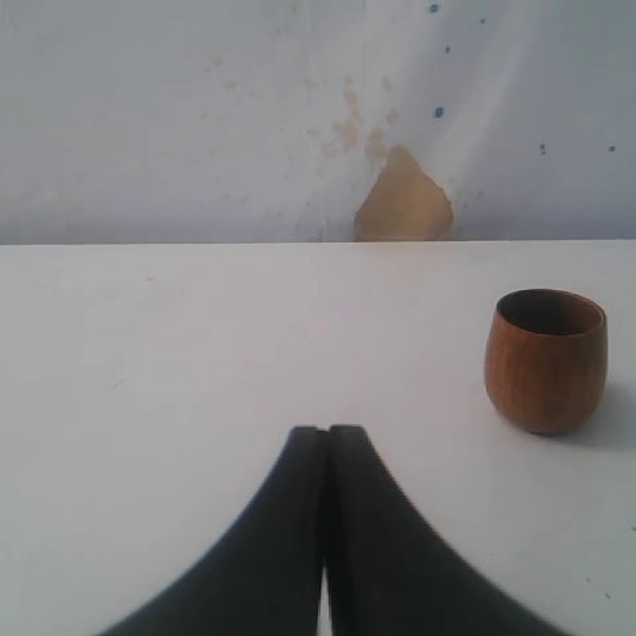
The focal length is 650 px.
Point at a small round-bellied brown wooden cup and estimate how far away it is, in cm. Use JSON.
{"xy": [546, 350], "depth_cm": 37.8}
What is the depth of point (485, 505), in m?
0.370
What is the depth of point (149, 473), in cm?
40.5
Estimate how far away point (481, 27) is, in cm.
58.4
